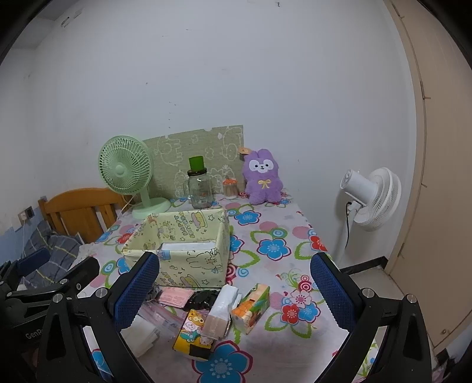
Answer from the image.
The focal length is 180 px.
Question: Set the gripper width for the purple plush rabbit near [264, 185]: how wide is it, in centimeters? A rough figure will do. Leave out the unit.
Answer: 12

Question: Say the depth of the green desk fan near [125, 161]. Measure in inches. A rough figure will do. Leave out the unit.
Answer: 20

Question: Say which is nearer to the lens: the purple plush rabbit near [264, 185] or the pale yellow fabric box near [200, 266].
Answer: pale yellow fabric box

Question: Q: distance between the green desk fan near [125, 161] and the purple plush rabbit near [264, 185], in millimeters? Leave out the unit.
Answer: 485

